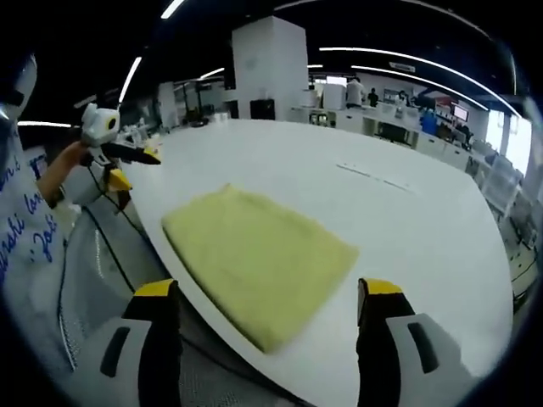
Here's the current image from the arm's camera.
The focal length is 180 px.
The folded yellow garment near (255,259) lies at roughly 10.9 in from the camera.
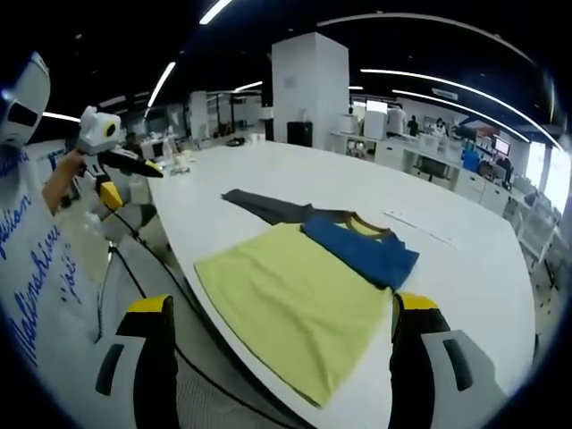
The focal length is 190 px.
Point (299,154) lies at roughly 49.0 in from the camera.
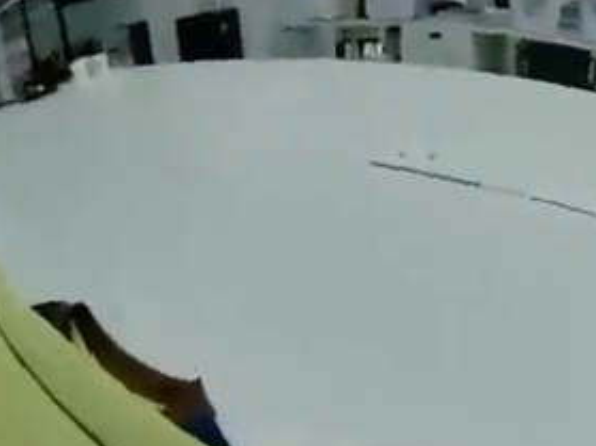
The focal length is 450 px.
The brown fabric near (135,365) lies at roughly 9.5 in from the camera.
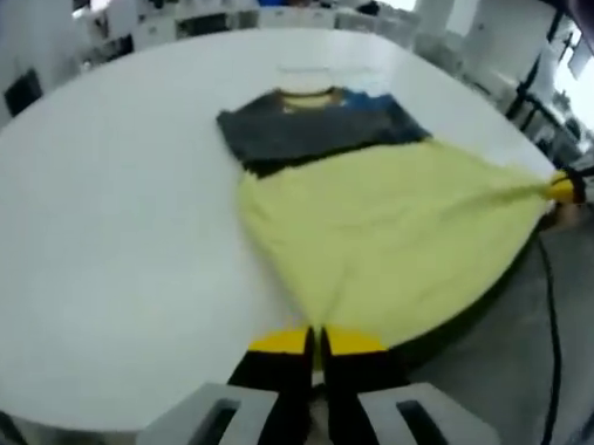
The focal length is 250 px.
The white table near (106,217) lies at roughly 9.6 in from the camera.
